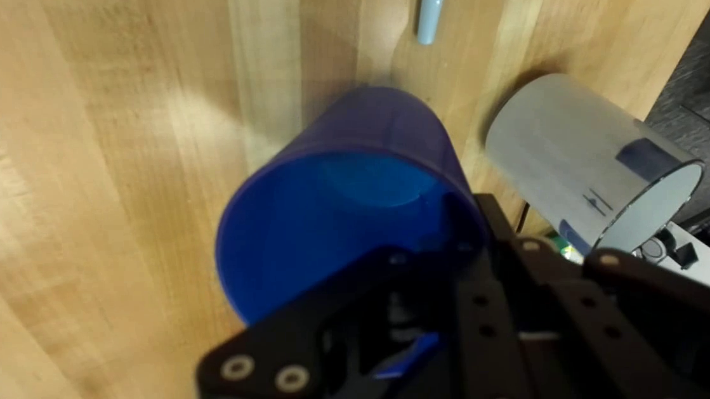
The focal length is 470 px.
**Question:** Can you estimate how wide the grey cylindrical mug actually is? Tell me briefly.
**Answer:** For the grey cylindrical mug, the width is 2.7 inches.

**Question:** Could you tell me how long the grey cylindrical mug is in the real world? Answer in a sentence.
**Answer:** Measured end to end, the grey cylindrical mug is approximately 4.3 inches.

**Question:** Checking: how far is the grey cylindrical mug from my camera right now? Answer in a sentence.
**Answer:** The distance between the camera and the grey cylindrical mug comes out to 9.2 inches.

